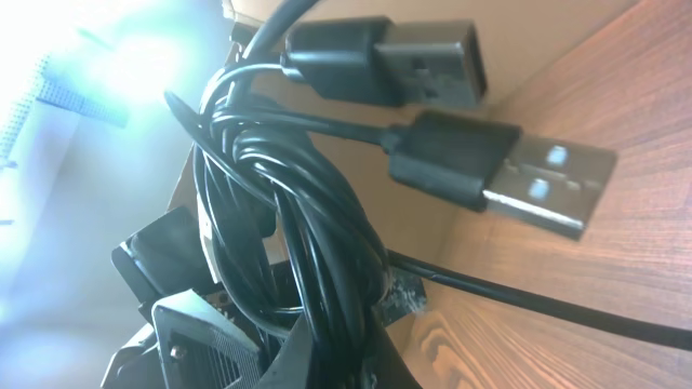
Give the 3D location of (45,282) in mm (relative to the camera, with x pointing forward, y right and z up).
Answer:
(2115, -1808, -543)

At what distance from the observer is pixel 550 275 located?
18.07 inches

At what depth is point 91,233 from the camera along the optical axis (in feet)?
7.098

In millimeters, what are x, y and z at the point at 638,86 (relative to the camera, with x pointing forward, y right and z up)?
(434, 371, 134)

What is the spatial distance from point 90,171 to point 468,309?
238.5 centimetres

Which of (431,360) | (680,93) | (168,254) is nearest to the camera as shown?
(168,254)

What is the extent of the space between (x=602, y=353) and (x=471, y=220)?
46.6 centimetres

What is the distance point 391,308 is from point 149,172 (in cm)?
238.2

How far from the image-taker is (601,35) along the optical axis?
55.8 centimetres

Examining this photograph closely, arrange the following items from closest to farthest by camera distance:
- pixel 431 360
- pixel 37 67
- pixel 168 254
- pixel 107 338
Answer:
pixel 168 254, pixel 431 360, pixel 37 67, pixel 107 338

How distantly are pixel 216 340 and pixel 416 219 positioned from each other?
815 millimetres

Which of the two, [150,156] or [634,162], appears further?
[150,156]

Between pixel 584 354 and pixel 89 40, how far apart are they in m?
2.535

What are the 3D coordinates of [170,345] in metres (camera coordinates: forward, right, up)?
(0.168, -0.083, -0.073)

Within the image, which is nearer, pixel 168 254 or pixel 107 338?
pixel 168 254

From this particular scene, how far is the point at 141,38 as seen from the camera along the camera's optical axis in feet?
7.223

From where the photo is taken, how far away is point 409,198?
0.936m

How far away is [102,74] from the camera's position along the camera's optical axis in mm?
2140

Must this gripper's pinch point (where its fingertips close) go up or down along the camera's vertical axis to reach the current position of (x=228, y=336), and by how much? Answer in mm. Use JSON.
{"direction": "down", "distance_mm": 26}

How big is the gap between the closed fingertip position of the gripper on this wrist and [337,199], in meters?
0.035

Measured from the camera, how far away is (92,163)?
7.104 feet

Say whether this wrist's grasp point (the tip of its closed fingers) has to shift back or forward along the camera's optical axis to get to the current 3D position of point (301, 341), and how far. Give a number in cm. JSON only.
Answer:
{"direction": "back", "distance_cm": 2.4}

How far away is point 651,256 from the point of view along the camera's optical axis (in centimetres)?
32.9

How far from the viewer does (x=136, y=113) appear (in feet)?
7.262

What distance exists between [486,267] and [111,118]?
2.383m

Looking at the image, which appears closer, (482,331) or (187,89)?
(482,331)

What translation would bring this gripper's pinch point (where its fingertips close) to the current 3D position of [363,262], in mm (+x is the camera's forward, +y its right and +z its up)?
(-9, 5, 18)
